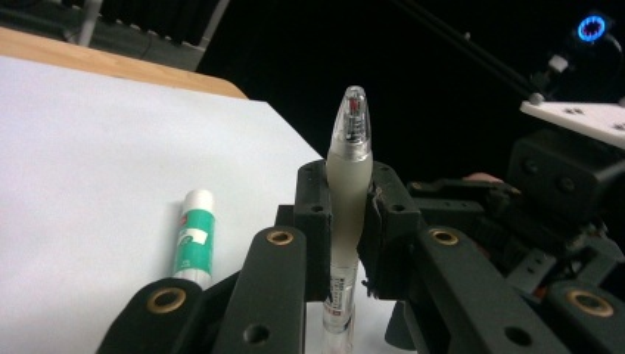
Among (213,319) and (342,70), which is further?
(342,70)

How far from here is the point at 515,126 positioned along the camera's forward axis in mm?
948

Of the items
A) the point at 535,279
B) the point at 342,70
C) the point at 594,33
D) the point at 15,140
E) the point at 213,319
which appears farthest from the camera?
the point at 342,70

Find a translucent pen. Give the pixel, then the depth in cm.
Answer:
[350, 167], 8.6 cm

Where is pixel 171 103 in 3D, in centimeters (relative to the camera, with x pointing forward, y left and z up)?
(39.2, 17.3, 9.0)

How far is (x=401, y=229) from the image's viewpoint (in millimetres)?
74

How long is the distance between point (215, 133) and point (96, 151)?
0.507ft

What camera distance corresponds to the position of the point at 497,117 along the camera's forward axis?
3.181 ft

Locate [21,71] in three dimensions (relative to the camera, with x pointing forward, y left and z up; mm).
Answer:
(281, 257, 94)

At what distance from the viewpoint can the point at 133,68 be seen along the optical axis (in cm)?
44.3

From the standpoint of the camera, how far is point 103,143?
274mm

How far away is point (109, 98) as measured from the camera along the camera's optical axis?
0.328 m

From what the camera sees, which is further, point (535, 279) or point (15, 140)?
point (15, 140)

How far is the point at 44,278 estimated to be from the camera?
0.172m

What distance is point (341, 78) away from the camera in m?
1.210

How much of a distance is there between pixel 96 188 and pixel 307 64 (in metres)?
1.146

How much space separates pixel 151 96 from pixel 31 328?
0.937ft

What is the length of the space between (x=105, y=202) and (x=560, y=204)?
28.4cm
